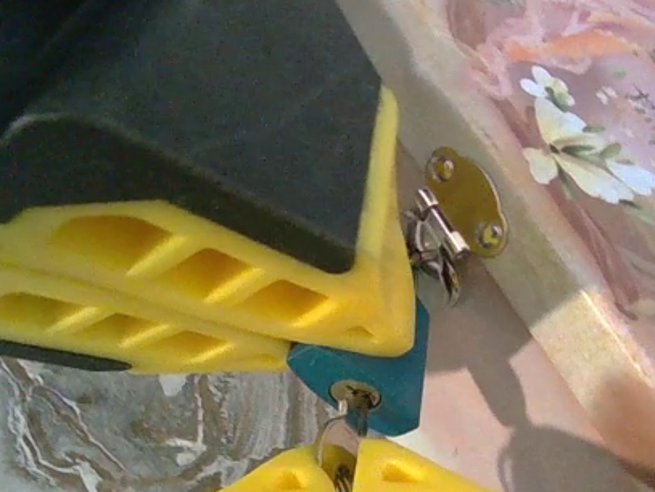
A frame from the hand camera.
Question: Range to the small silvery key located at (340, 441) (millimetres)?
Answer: 89mm

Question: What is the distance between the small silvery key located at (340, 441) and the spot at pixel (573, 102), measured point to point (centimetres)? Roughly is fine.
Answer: 9cm

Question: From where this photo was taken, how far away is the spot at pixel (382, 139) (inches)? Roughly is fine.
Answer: 3in

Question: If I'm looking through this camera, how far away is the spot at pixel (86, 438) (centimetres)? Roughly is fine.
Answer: 14cm

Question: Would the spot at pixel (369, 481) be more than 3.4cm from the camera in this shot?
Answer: Yes

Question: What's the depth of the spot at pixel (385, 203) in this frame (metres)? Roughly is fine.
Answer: 0.08m

